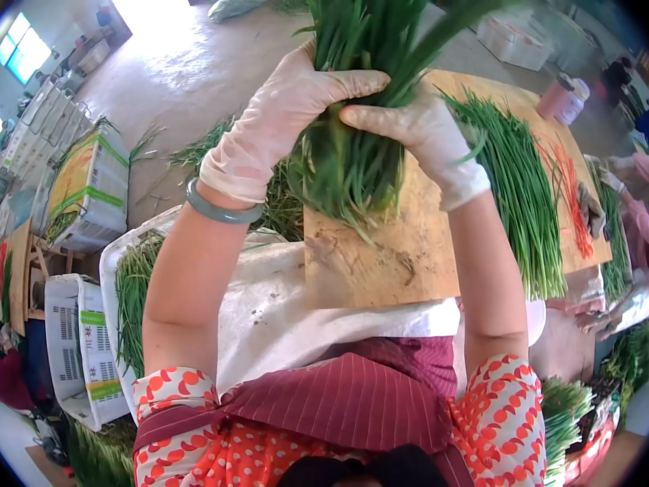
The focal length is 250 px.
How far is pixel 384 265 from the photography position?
0.405m

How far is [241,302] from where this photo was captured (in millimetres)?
439

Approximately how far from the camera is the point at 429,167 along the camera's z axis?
0.617 ft

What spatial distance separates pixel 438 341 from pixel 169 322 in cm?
40.2

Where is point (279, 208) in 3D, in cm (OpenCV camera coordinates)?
(-14.9, -11.4, 80.5)

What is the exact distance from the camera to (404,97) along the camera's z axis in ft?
0.539

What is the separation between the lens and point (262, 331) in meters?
0.404

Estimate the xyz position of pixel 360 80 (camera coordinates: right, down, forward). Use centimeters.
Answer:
(2.6, -11.3, 14.6)

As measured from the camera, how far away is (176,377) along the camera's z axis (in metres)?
0.154

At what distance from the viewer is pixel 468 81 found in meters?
0.521

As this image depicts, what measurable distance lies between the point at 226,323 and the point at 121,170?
1.257m

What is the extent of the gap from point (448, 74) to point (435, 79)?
6.2 cm

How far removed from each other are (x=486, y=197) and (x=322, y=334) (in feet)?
0.953

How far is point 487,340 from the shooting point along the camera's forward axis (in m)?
0.215

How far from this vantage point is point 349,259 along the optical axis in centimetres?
41.3

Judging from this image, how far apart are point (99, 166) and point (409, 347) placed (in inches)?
56.15

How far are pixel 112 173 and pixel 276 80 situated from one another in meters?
1.334

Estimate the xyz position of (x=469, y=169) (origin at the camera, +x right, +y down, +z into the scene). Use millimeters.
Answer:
(117, -59, 170)
